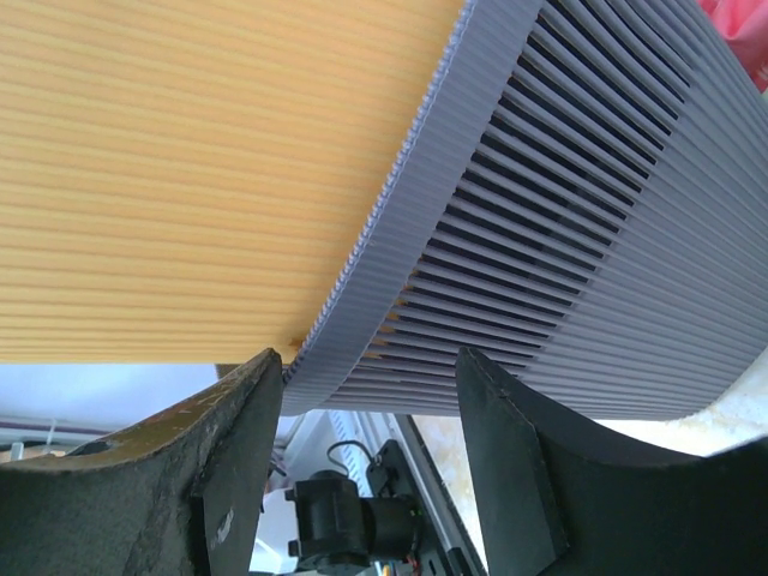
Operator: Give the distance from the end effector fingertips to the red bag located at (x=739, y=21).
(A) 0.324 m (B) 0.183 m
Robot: (A) 0.324 m
